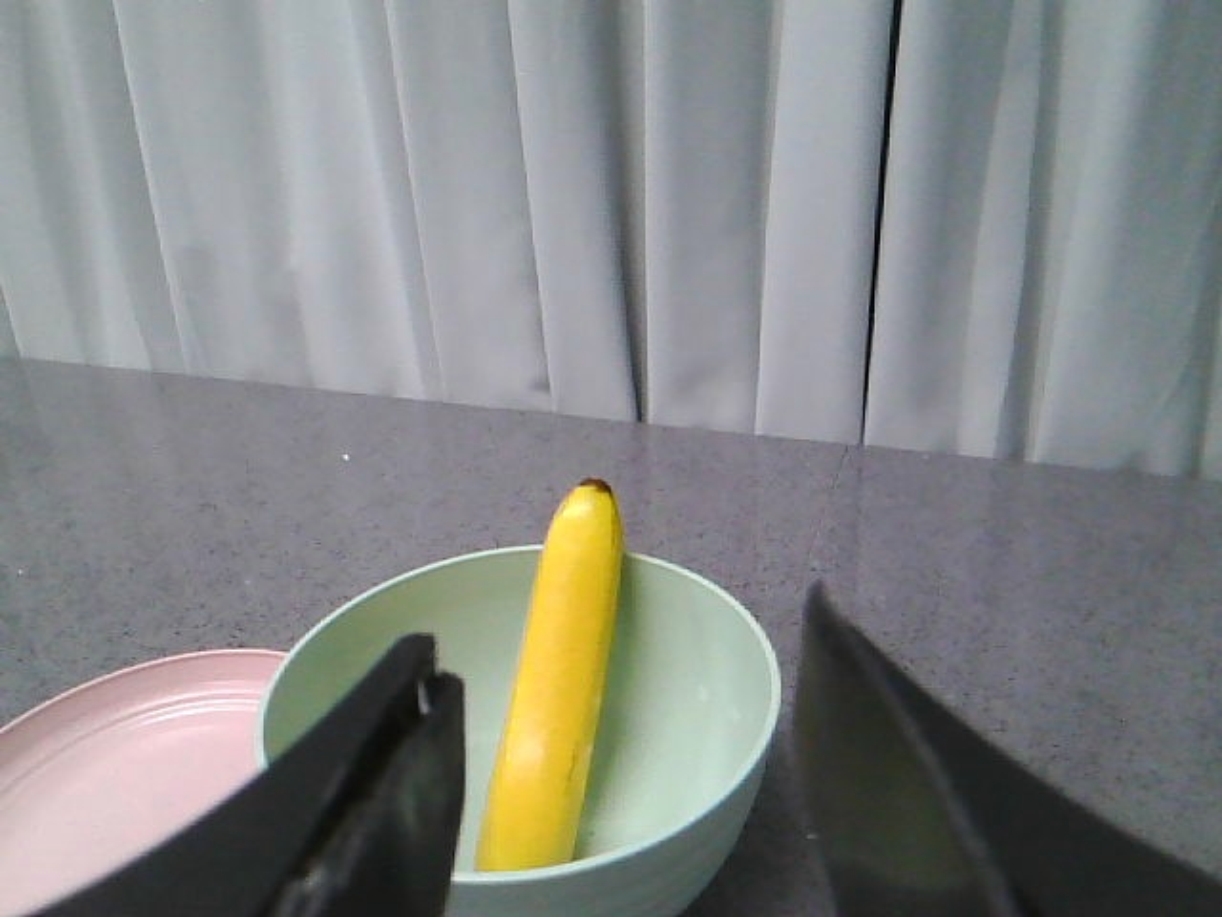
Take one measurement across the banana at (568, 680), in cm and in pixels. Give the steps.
True span ≈ 3.7 cm
Edges: (518, 670), (602, 687)
Span in the image = sqrt((602 - 518)^2 + (687 - 670)^2) = 86 px
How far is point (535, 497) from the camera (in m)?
0.725
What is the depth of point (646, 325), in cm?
82.8
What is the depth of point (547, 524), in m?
0.686
